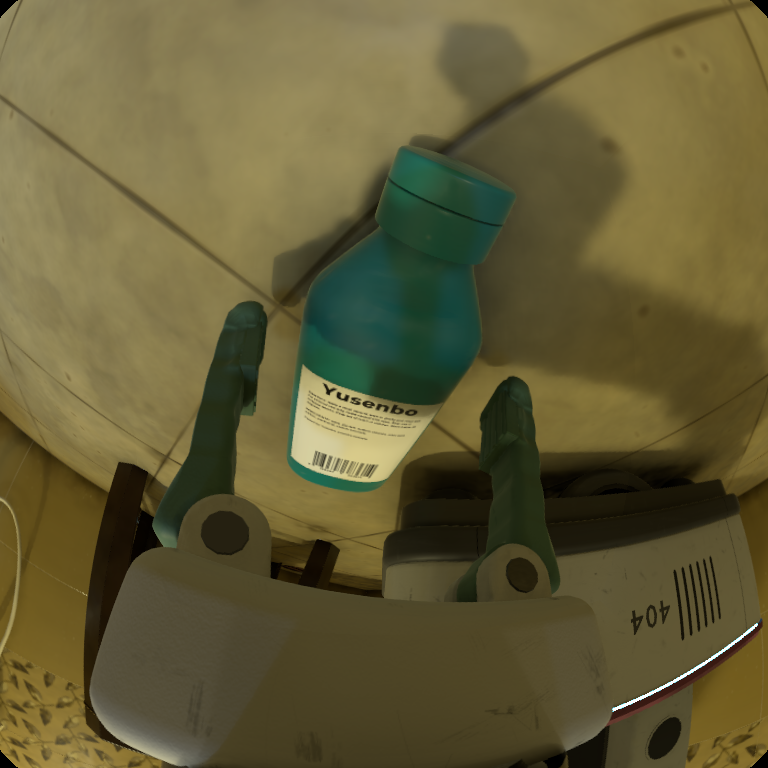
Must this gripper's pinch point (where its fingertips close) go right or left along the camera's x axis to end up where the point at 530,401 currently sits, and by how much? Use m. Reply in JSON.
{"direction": "right", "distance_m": 0.063}

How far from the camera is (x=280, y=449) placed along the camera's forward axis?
26.9 cm

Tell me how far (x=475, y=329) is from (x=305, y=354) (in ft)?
0.227

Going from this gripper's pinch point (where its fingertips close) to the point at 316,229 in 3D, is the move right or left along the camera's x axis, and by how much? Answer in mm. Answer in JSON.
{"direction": "left", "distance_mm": 29}

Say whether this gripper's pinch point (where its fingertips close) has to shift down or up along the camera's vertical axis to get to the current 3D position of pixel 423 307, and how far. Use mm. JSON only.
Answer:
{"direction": "up", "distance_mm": 18}

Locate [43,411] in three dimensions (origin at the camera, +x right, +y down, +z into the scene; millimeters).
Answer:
(-571, 46, 315)

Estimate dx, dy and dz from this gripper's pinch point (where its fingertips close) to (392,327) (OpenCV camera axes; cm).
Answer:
(0.3, -1.2, -2.6)

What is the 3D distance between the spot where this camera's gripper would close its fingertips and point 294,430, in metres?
0.071

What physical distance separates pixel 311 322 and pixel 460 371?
6.2 centimetres

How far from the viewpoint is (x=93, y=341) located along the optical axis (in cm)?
18.7

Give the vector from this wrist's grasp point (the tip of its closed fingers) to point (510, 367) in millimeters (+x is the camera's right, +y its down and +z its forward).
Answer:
(74, -2, 40)

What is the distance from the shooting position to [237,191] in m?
0.112

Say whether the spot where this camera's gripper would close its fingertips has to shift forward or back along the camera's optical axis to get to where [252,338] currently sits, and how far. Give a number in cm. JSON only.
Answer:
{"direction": "back", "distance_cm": 3.2}

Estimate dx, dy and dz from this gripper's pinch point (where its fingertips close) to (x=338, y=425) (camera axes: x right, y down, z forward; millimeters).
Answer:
(-22, 28, 17)

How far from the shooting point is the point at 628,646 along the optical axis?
0.413ft

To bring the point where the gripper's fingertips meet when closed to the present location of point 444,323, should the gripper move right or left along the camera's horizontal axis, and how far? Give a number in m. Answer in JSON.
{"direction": "right", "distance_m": 0.022}

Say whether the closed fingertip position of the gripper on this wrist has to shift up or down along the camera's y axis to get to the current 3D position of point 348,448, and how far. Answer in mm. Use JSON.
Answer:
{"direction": "down", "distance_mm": 42}

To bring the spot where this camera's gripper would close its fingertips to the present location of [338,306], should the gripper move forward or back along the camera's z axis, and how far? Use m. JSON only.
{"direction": "back", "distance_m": 0.027}

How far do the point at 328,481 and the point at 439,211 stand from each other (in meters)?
0.177

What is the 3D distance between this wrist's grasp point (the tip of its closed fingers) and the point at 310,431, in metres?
0.058
